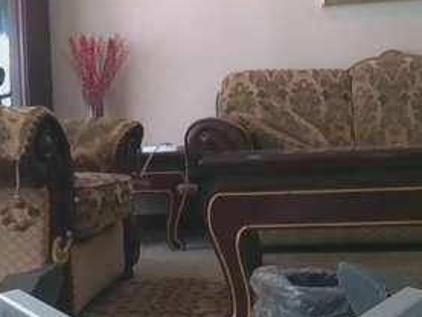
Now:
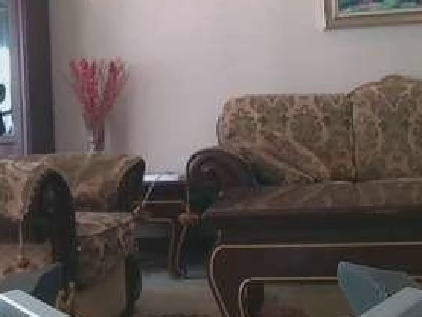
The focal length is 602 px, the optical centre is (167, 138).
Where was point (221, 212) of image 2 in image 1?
[219, 161]
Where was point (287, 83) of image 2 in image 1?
[286, 59]
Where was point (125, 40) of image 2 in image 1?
[124, 17]
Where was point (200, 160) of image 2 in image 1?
[198, 130]
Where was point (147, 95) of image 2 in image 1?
[145, 72]
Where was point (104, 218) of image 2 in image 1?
[102, 176]
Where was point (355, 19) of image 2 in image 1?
out of view
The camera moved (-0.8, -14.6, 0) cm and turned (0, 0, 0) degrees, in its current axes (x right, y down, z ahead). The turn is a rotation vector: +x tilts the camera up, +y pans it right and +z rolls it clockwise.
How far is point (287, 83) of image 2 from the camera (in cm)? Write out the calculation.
Match in image 1: (286, 59)
Lens distortion: small
Corrected for the turn = (286, 59) rotated by (0, 0, 0) degrees = (286, 59)
Parallax in y = 59 - 83 = -24 px
Pixels from centre = 59 - 138 = -79 px
Depth = (focal length · move down - pixels from centre · move ahead) / parallax = (602 · (-14.6) - (-79) · 0) / (-24) = (-8789.2 - 0) / (-24) = -8789.2 / (-24) = 366.2 cm
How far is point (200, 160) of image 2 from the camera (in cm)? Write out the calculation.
Match in image 1: (198, 130)
Lens distortion: small
Corrected for the turn = (198, 130) rotated by (0, 0, 0) degrees = (198, 130)
Parallax in y = 130 - 160 = -30 px
Pixels from centre = 130 - 138 = -8 px
Depth = (focal length · move down - pixels from centre · move ahead) / parallax = (602 · (-14.6) - (-8) · 0) / (-30) = (-8789.2 - 0) / (-30) = -8789.2 / (-30) = 293.0 cm
